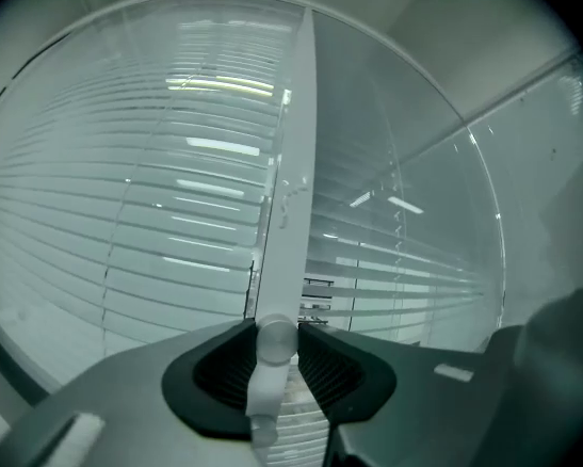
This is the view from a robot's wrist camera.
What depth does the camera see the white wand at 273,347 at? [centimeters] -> 10 centimeters
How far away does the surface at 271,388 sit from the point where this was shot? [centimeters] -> 10 centimeters
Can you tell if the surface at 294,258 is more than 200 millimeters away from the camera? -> no
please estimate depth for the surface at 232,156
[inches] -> 7 inches
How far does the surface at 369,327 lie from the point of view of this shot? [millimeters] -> 187 millimeters
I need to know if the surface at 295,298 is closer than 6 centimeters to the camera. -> no
